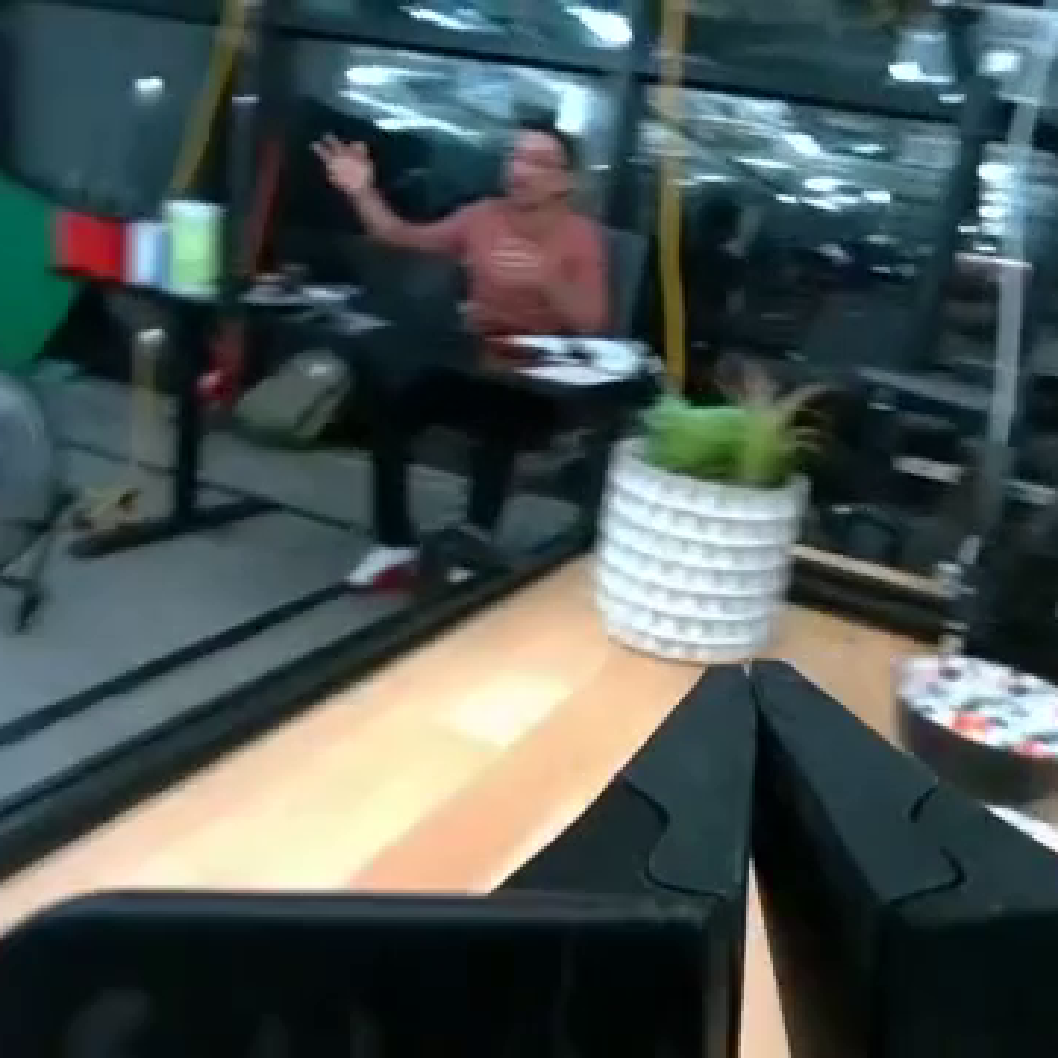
Sorting detections by x ascending, would the potted green plant come before or after an object sitting exactly at the image centre? Return JSON.
Answer: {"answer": "after"}
Stitching this image onto the right end of a panorama, would the potted green plant sit nearer the stitch line than the far edge? Return JSON.
Answer: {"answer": "no"}
